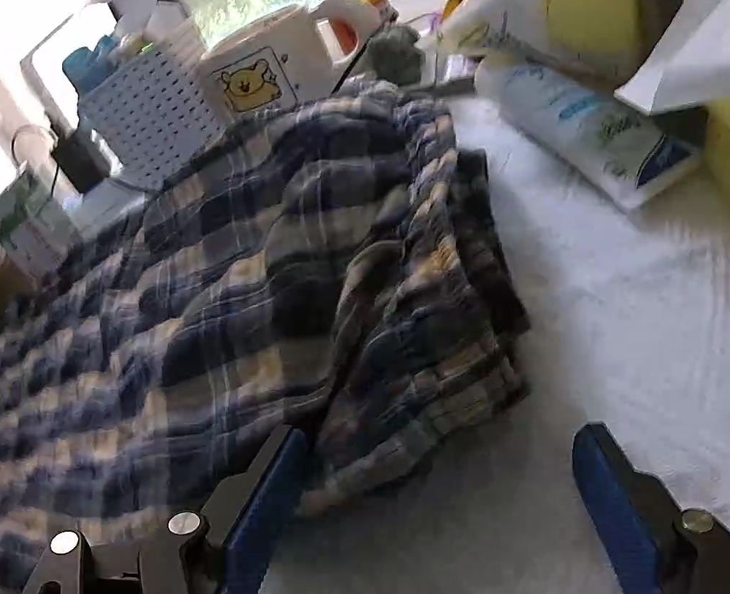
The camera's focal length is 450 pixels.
[request] The point at (457, 35) and the white tube at (597, 133): distance in m? Number only.
[reply] 0.082
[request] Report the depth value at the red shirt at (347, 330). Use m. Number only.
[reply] not in this picture
